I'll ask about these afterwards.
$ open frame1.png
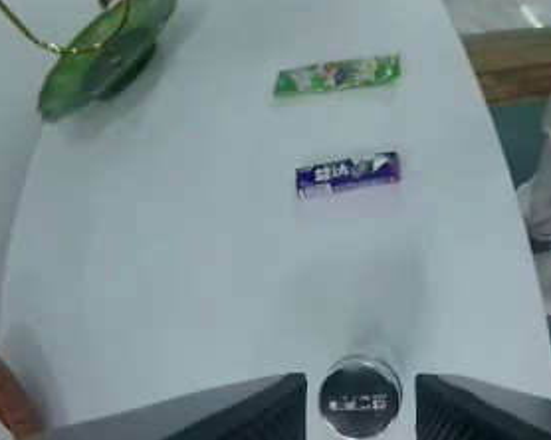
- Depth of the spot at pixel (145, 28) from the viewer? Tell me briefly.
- The camera is 39 cm from the spot at pixel (145, 28).
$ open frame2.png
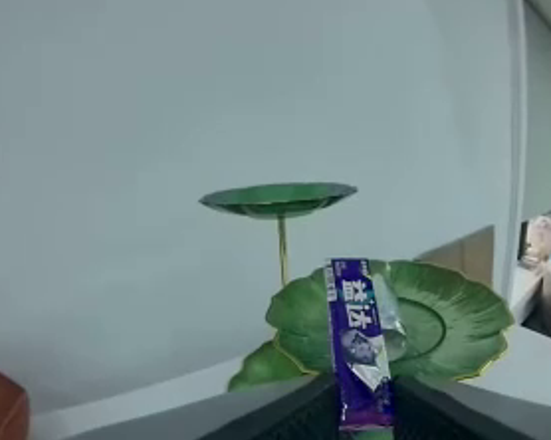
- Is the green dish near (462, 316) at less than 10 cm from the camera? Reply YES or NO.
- NO
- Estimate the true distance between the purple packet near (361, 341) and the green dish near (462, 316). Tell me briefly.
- 17 cm
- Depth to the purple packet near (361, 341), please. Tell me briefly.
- The depth is 11 cm.
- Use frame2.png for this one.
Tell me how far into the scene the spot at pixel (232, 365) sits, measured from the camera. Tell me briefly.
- Its depth is about 46 cm.
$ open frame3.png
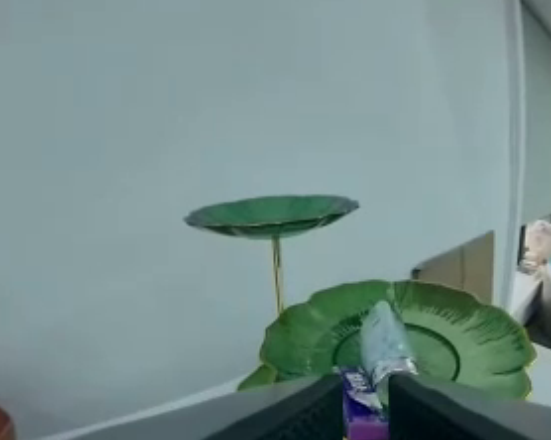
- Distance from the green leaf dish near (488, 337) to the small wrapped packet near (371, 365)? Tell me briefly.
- Somewhere around 11 cm.
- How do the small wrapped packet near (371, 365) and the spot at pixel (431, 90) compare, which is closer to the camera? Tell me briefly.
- Going with the small wrapped packet near (371, 365).
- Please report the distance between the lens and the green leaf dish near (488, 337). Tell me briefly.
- Estimated at 19 cm.
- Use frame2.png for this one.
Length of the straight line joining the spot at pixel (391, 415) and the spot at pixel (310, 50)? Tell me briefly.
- Roughly 69 cm.
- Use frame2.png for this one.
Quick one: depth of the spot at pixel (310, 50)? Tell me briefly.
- About 61 cm.
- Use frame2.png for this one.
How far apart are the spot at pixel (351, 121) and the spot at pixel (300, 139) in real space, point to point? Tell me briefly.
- They're about 15 cm apart.
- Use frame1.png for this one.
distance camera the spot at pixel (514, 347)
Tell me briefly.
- Maybe 13 cm.
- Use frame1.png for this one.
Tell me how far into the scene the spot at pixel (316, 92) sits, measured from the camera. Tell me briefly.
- The camera is 25 cm from the spot at pixel (316, 92).
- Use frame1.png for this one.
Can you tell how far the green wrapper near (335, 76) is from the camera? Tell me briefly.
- It's roughly 24 cm from the lens.
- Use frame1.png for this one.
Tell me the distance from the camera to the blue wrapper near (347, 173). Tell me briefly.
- 21 cm.
